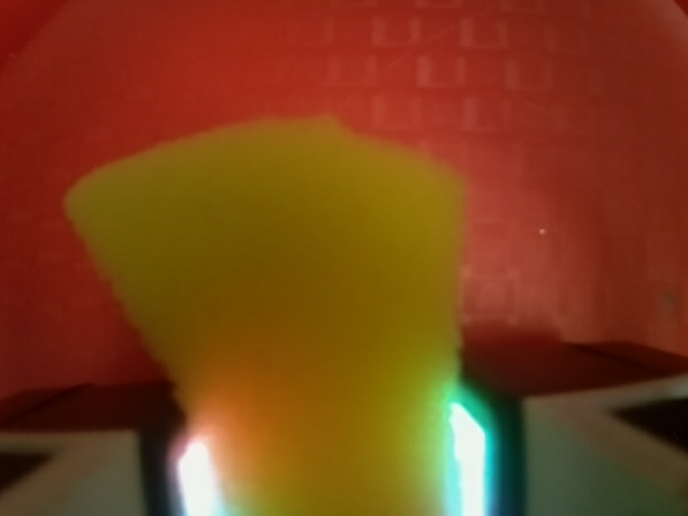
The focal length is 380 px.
Give me the depth of point (560,142).
[1] 68 millimeters
[2] 34 millimeters
[3] 48 millimeters
Answer: 1
Estimate the camera's range to point (330,67).
[1] 27 millimeters
[2] 44 millimeters
[3] 70 millimeters
[4] 17 millimeters
Answer: 3
So how far away from us is point (342,10) in this picture?
[1] 41 millimeters
[2] 70 millimeters
Answer: 2
What's the range from the camera to point (149,74)?
[1] 147 millimeters
[2] 311 millimeters
[3] 33 millimeters
[4] 70 millimeters
Answer: 4
Checking: how far is point (31,75) from my camera right now?
[1] 69 millimeters
[2] 38 millimeters
[3] 124 millimeters
[4] 223 millimeters
Answer: 1
